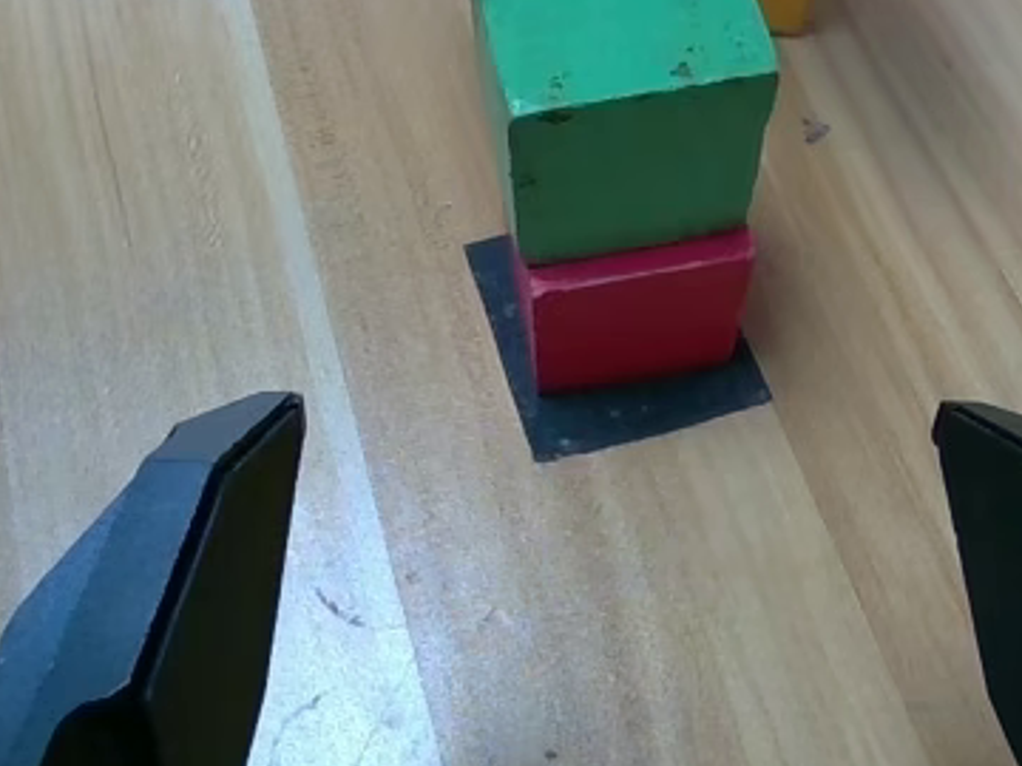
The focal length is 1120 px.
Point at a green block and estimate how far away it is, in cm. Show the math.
Location: (628, 55)
Edges: (488, 96), (773, 48)
Size in the image = √((773 - 488)² + (96 - 48)²) = 289 px
Physical size ≈ 4.3 cm
Distance = focal length · physical size / size in the image = 1120 · 4.3 / 289 = 16.7 cm
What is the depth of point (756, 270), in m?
0.240
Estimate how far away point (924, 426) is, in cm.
22.1
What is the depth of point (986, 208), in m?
0.245
